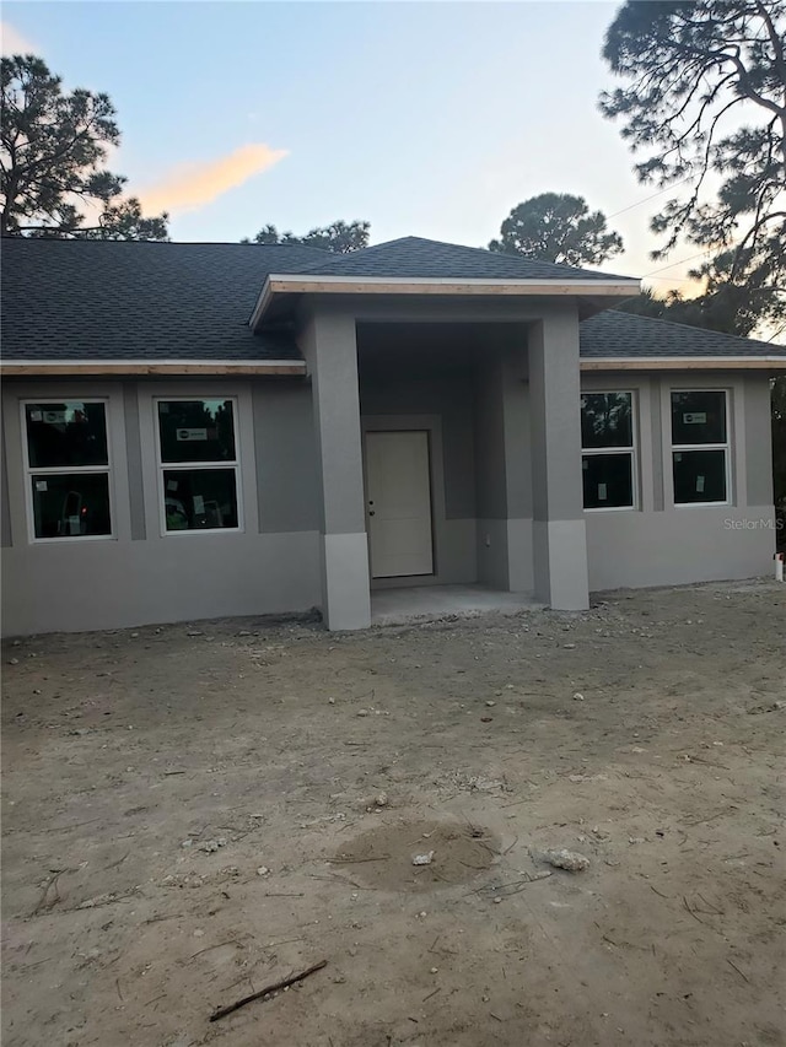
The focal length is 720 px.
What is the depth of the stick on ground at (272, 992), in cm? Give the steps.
Edge pixels: (209, 1019), (327, 963)
Actual span ≈ 39.7 cm
Apparent span = √((327 - 209)² + (1019 - 963)²) = 131 px
Distance from the camera = focal length × actual span / apparent span = 720 × 39.7 / 131 = 218.2 cm
